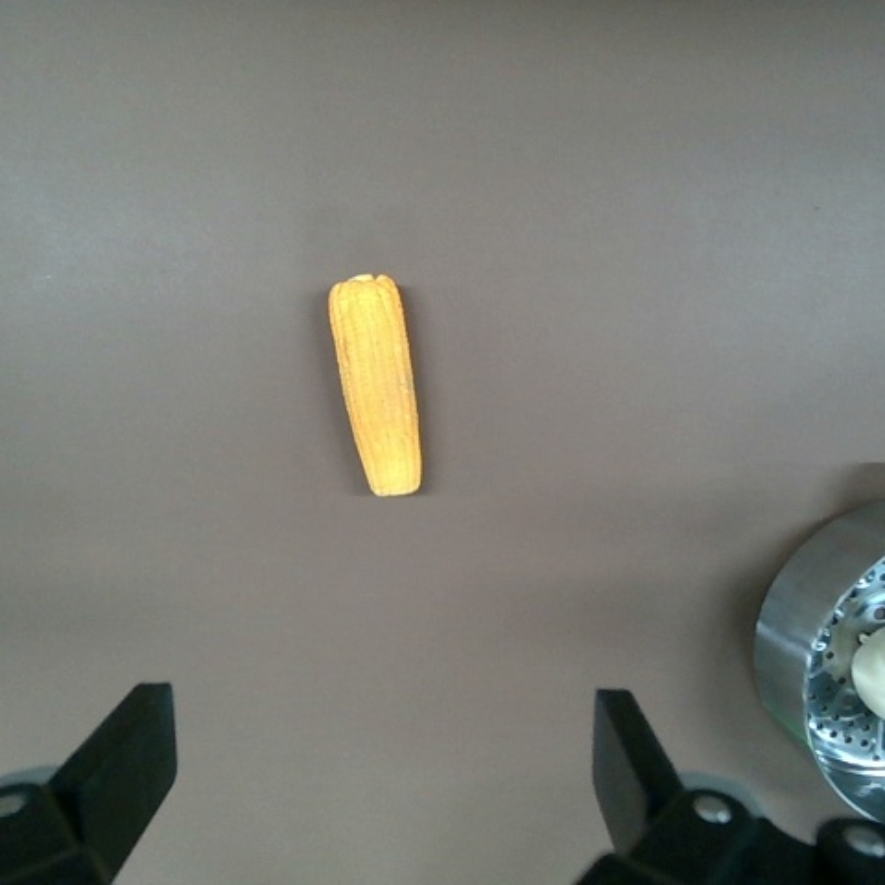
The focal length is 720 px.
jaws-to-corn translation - left 3 centimeters; up 10 centimeters; forward 33 centimeters
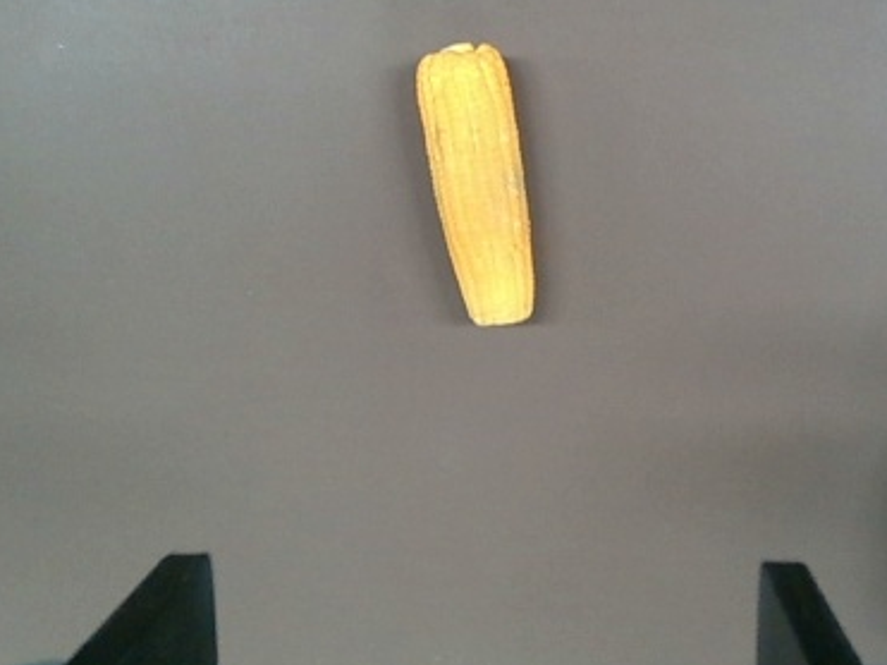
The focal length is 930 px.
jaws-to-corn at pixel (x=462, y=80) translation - left 3 centimeters; up 11 centimeters; forward 34 centimeters
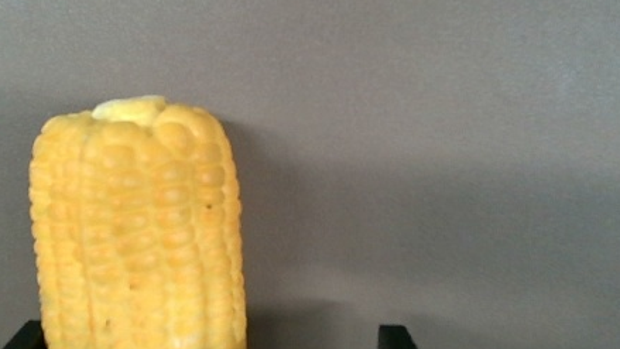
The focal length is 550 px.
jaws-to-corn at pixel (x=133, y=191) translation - left 2 centimeters; up 5 centimeters; back 4 centimeters
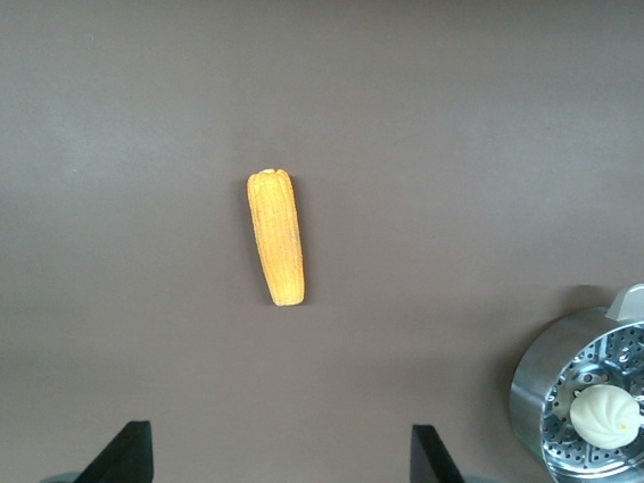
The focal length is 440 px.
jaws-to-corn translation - left 3 centimeters; up 10 centimeters; forward 33 centimeters
